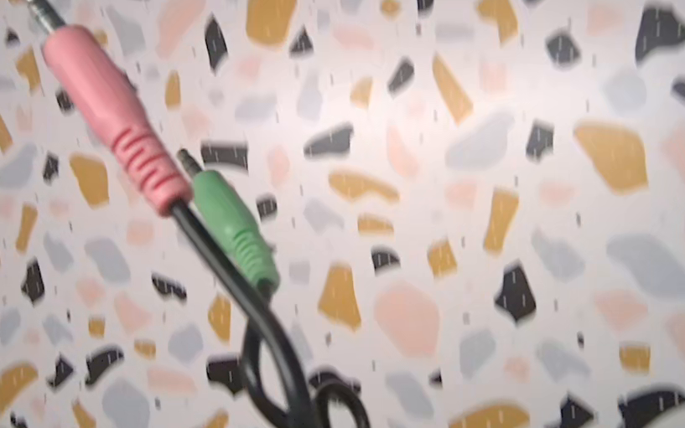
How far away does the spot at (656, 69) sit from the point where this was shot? 41.8 centimetres
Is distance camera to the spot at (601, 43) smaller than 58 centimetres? yes
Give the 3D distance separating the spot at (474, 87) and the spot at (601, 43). 10.2 centimetres
